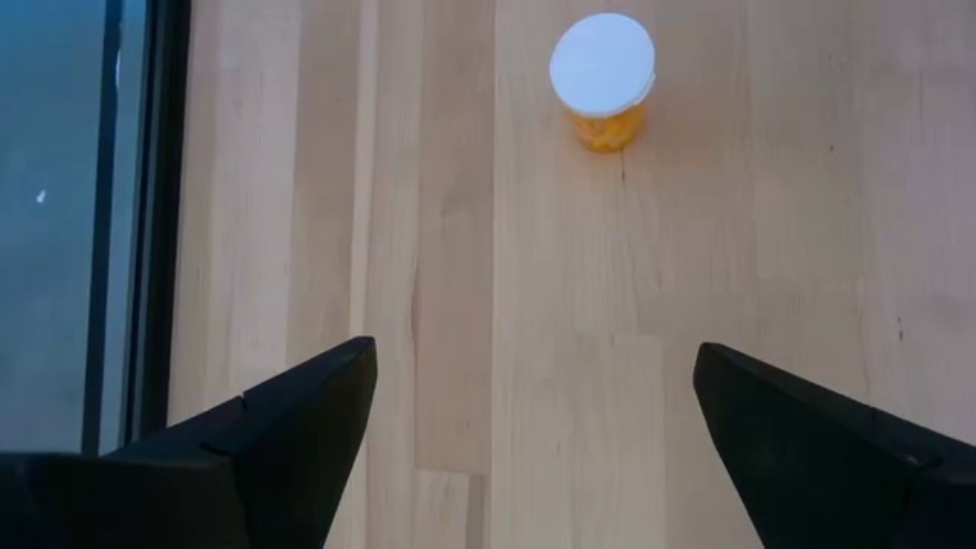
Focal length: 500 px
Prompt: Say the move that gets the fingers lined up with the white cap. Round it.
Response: 0.04 metres to the right, 0.07 metres up

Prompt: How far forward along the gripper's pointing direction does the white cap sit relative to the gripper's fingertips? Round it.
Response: roughly 0.14 metres

